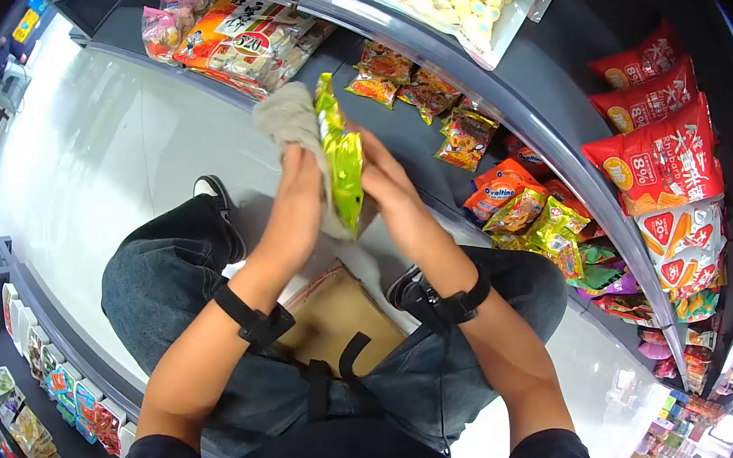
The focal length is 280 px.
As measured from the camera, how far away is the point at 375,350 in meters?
0.509

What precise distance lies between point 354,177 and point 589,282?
2.482 feet

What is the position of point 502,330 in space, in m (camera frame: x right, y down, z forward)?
(0.150, 0.110, 0.262)

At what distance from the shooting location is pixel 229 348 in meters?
0.233

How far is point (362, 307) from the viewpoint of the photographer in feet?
1.649

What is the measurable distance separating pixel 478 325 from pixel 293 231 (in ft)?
0.710

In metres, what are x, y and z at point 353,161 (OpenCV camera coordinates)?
(-0.011, -0.058, 0.233)

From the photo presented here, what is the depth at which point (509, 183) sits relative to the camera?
54.1 cm

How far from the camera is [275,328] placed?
29.9cm

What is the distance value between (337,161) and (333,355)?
16.05 inches

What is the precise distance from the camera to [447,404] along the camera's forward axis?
349mm

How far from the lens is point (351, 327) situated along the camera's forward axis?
1.653 feet

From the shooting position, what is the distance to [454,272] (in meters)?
0.273

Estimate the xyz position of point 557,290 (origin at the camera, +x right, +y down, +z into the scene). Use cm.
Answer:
(26.9, 8.3, 31.3)

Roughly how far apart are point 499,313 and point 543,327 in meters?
0.120

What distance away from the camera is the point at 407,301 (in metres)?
0.319
